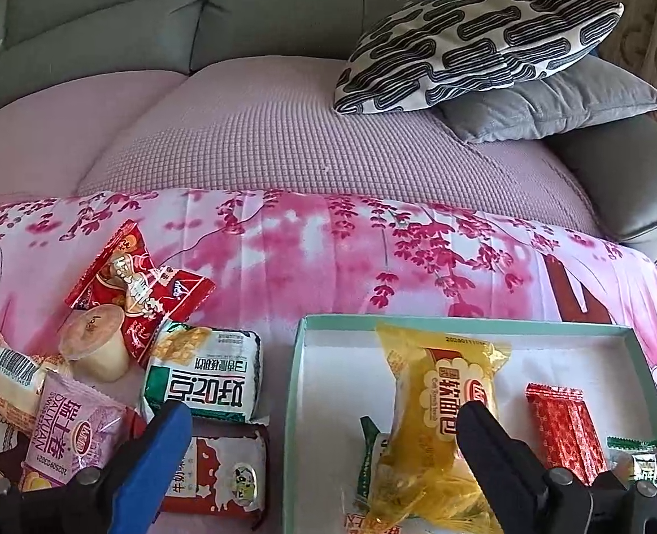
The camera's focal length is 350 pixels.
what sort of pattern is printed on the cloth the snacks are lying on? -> flowers and branches
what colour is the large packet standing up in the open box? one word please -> yellow
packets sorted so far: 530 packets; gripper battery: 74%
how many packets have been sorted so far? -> 530 packets
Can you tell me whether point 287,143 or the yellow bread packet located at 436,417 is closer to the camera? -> the yellow bread packet located at 436,417
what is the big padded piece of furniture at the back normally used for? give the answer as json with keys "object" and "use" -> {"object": "sofa", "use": "sitting on"}
